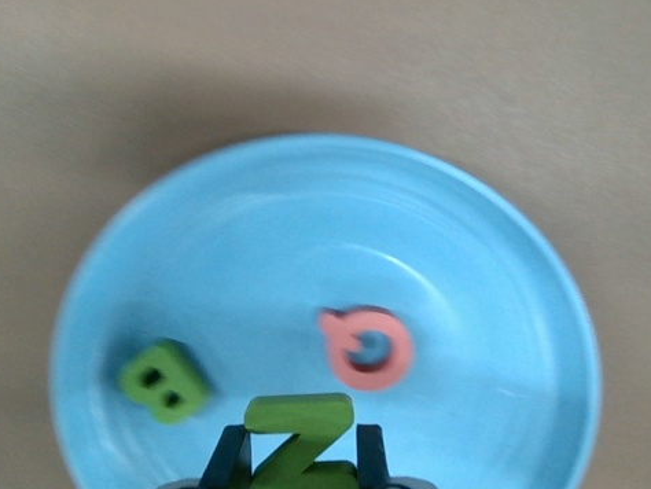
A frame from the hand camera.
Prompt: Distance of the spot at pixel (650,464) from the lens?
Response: 21.2 cm.

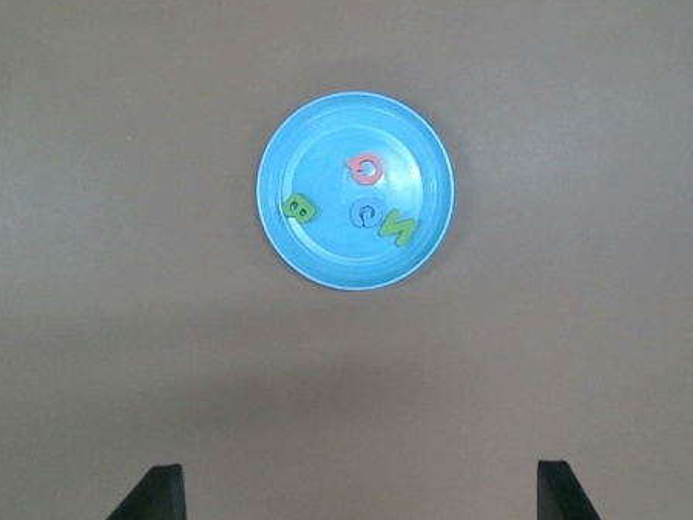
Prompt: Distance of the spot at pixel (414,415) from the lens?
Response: 63.2 cm.

